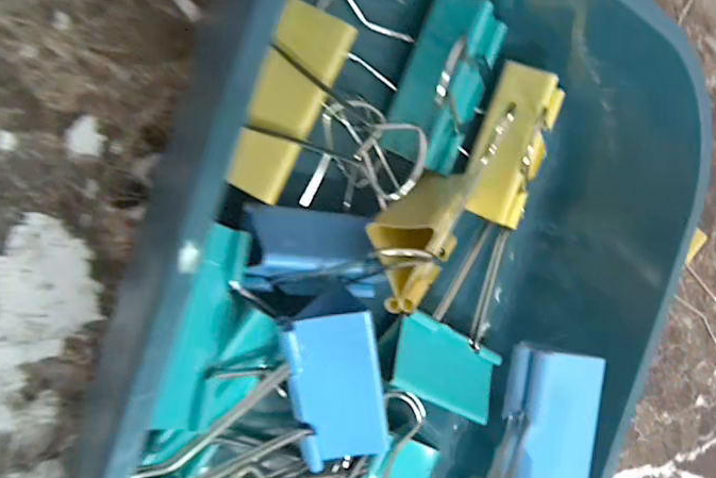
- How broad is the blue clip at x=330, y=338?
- about 2.8 centimetres
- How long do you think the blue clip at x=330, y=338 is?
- about 5.1 centimetres
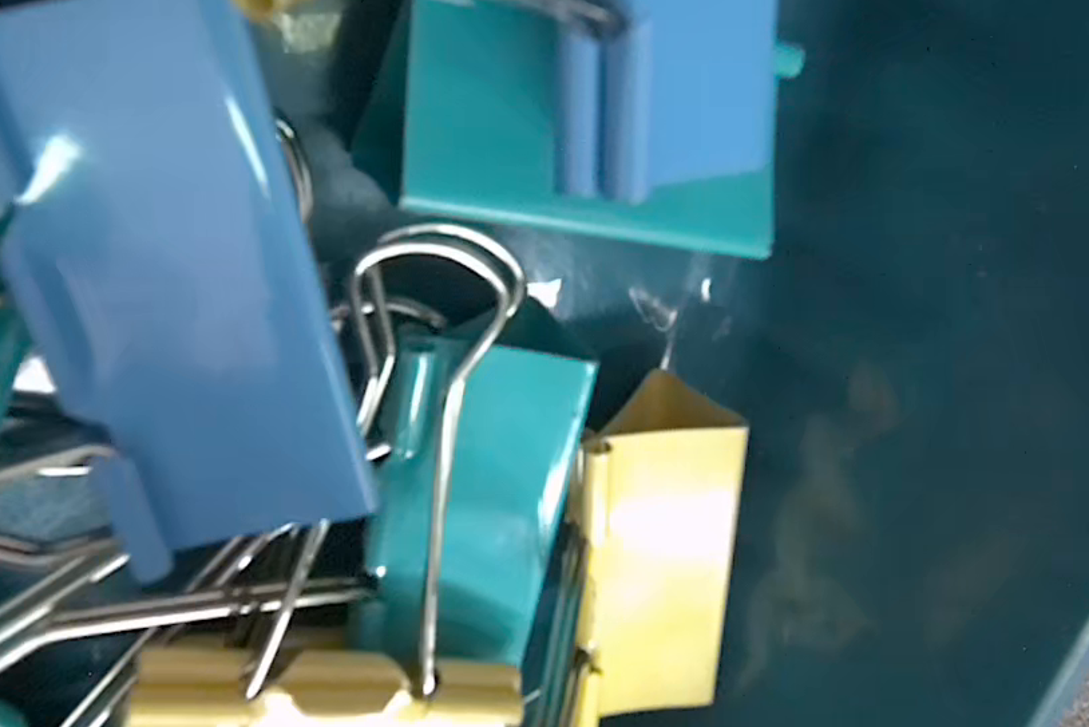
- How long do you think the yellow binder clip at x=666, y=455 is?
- about 5.1 centimetres
